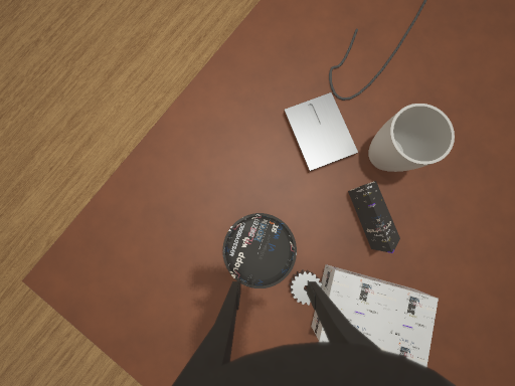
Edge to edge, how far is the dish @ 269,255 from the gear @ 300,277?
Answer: Approximately 1 centimetre
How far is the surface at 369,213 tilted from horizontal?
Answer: Approximately 89°
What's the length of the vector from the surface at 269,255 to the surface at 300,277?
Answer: Approximately 6 centimetres
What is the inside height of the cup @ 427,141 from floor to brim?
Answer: Approximately 10 centimetres
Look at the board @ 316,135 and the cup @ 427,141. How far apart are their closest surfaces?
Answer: Approximately 2 centimetres
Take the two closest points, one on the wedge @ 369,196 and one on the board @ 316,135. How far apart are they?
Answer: Approximately 6 centimetres
